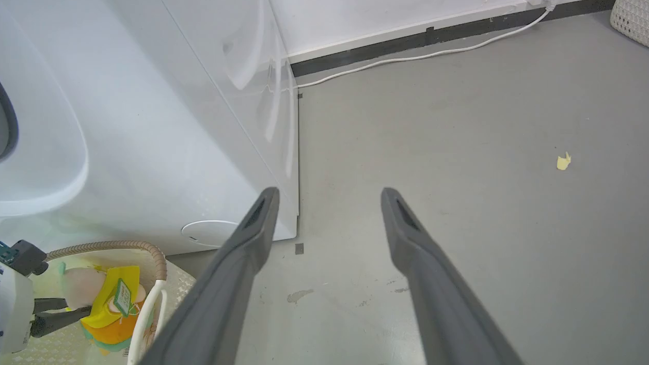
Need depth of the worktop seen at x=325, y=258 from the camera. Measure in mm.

not in this picture

